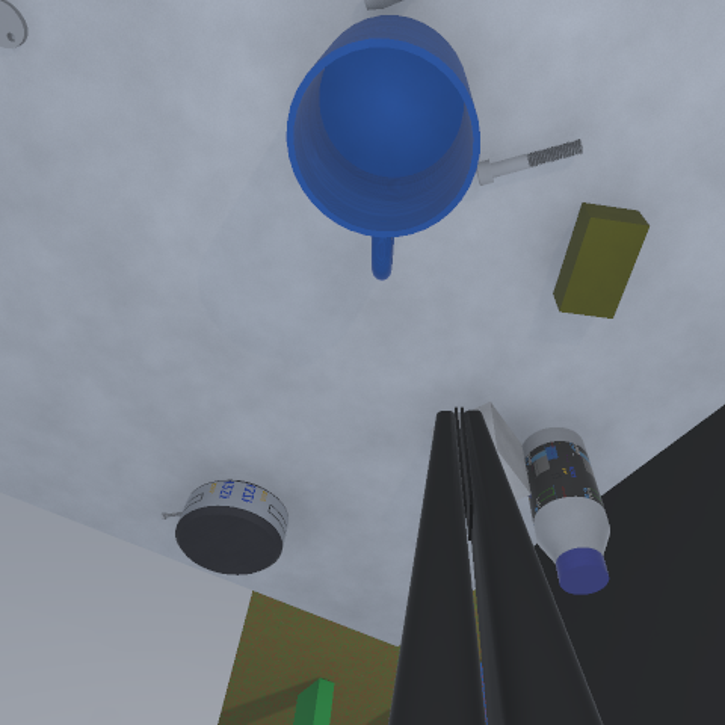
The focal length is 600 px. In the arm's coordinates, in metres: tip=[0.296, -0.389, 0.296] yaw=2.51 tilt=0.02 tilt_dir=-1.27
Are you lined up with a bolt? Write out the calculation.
Bolt: at (526, 160)
Spot straight below the gripper: (441, 176)
Offset right in the image ~ 0.045 m
Offset up in the image ~ 0.011 m
Image right, in the arm's axes = (cos(yaw), sin(yaw)) = (cos(2.51), sin(2.51)) = (-0.807, 0.590)
Image up, in the arm's axes = (-sin(yaw), cos(yaw)) = (-0.590, -0.807)
Move = offset right * image right + offset up * image up = 0.045 * (-0.807, 0.590) + 0.011 * (-0.590, -0.807) = (-0.043, 0.018) m
New position = tip + move = (0.296, -0.389) + (-0.043, 0.018) = (0.253, -0.371) m
Length of the move = sqrt((-0.043)**2 + 0.018**2) = 0.047 m
Lined up (within 0.02 m)? 0.047 >= 0.02, so no
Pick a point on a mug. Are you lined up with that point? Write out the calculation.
Mug: at (385, 132)
Spot straight below the gripper: (441, 176)
Offset right in the image ~ -0.030 m
Offset up in the image ~ 0.025 m
Image right, in the arm's axes = (cos(yaw), sin(yaw)) = (cos(2.51), sin(2.51)) = (-0.807, 0.590)
Image up, in the arm's axes = (-sin(yaw), cos(yaw)) = (-0.590, -0.807)
Move = offset right * image right + offset up * image up = -0.030 * (-0.807, 0.590) + 0.025 * (-0.590, -0.807) = (0.009, -0.038) m
New position = tip + move = (0.296, -0.389) + (0.009, -0.038) = (0.305, -0.427) m
Length of the move = sqrt(0.009**2 + (-0.038)**2) = 0.039 m
Lined up (within 0.02 m)? 0.039 >= 0.02, so no
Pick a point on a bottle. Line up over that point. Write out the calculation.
Bottle: at (567, 508)
Spot straight below the gripper: (441, 176)
Offset right in the image ~ 0.079 m
Offset up in the image ~ -0.190 m
Image right, in the arm's axes = (cos(yaw), sin(yaw)) = (cos(2.51), sin(2.51)) = (-0.807, 0.590)
Image up, in the arm's axes = (-sin(yaw), cos(yaw)) = (-0.590, -0.807)
Move = offset right * image right + offset up * image up = 0.079 * (-0.807, 0.590) + (-0.190) * (-0.590, -0.807) = (0.048, 0.200) m
New position = tip + move = (0.296, -0.389) + (0.048, 0.200) = (0.344, -0.189) m
Length of the move = sqrt(0.048**2 + 0.200**2) = 0.206 m
Lined up before the move (within 0.02 m)? 0.206 >= 0.02, so no
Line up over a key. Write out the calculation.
Key: at (2, 23)
Spot straight below the gripper: (441, 176)
Offset right in the image ~ -0.212 m
Offset up in the image ~ 0.080 m
Image right, in the arm's axes = (cos(yaw), sin(yaw)) = (cos(2.51), sin(2.51)) = (-0.807, 0.590)
Image up, in the arm's axes = (-sin(yaw), cos(yaw)) = (-0.590, -0.807)
Move = offset right * image right + offset up * image up = -0.212 * (-0.807, 0.590) + 0.080 * (-0.590, -0.807) = (0.124, -0.190) m
New position = tip + move = (0.296, -0.389) + (0.124, -0.190) = (0.420, -0.579) m
Length of the move = sqrt(0.124**2 + (-0.190)**2) = 0.227 m
Lined up before the move (within 0.02 m)? 0.227 >= 0.02, so no
